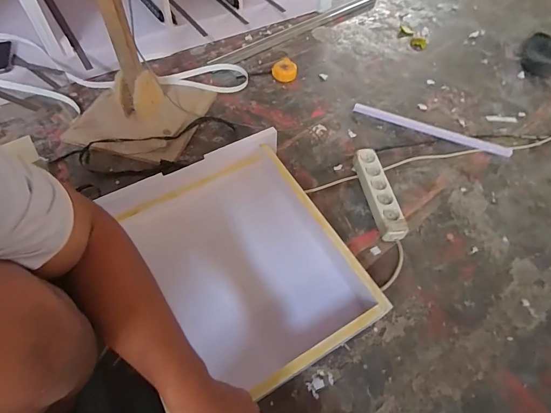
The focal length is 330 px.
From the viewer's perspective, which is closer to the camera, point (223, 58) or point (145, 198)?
point (145, 198)

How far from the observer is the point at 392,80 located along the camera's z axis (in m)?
1.147

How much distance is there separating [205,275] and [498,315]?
616 millimetres

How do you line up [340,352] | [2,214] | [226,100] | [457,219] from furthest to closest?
[226,100] → [457,219] → [340,352] → [2,214]

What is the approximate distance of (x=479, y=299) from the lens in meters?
0.706

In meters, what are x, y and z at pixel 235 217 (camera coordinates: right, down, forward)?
(-0.091, 0.024, 0.761)

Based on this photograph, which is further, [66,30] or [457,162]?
[66,30]

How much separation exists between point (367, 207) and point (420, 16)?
106.5 centimetres

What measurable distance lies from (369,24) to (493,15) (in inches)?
22.15

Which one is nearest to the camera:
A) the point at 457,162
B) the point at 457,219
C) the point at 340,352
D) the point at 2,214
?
the point at 2,214

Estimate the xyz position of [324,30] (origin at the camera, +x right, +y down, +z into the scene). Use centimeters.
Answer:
(19.2, -69.4, 131.7)

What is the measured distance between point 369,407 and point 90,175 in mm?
808

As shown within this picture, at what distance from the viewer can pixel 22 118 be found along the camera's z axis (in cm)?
95.9

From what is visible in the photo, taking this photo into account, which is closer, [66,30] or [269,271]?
[269,271]

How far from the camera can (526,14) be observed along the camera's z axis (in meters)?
1.442

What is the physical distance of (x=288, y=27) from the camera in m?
1.315

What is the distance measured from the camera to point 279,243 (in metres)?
0.731

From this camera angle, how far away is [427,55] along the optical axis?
4.114ft

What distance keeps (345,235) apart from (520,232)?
43.5 centimetres

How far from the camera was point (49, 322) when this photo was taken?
0.233 m

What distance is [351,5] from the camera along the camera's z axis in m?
1.432

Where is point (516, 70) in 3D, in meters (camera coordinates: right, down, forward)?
(0.876, -0.496, 1.214)

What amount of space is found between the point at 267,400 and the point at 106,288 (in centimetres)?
36.5
